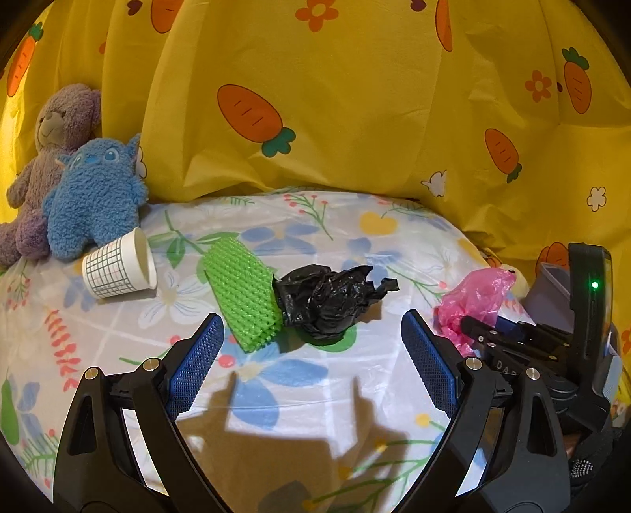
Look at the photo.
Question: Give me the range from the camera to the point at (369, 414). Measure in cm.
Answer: 15.0 centimeters

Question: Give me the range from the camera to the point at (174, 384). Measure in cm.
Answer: 6.4 centimeters

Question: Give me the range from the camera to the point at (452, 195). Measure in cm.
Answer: 42.7 centimeters

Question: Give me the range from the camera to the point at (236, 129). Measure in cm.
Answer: 36.2 centimeters

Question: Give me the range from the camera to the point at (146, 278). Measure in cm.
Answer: 20.3 centimeters

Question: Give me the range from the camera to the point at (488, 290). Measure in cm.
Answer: 17.2 centimeters

